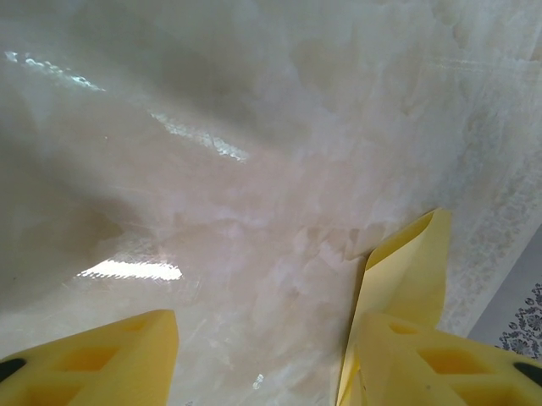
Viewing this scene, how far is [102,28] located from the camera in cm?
7.4

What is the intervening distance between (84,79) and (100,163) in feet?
0.069

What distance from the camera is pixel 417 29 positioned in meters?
0.142

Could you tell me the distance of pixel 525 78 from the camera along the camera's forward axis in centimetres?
24.4

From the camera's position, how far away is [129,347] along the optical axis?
0.226 feet

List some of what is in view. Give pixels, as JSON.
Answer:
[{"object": "folded paper", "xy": [411, 271]}]

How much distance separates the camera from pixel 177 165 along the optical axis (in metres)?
0.100

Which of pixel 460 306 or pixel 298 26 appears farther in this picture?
pixel 460 306

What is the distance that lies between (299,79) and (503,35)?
0.159 meters

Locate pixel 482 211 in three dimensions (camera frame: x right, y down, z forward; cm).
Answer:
(21.5, 0.5, 32.7)

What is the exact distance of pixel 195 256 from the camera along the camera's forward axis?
4.73 inches

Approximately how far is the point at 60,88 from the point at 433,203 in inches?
9.23

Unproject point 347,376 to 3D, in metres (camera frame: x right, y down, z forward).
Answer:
(0.068, 0.142, 0.275)

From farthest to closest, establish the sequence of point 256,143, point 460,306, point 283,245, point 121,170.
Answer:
point 460,306, point 283,245, point 256,143, point 121,170

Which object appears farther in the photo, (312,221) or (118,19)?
(312,221)

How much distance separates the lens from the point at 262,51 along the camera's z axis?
10.1cm

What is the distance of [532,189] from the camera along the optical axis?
428mm

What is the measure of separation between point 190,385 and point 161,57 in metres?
0.139
